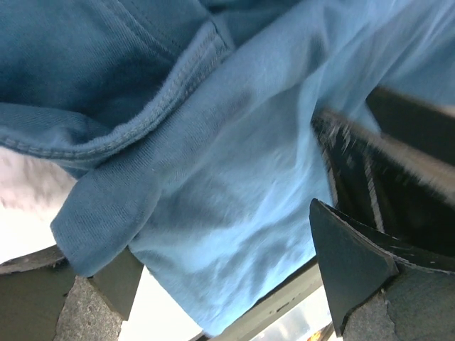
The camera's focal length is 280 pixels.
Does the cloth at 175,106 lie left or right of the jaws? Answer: Should be left.
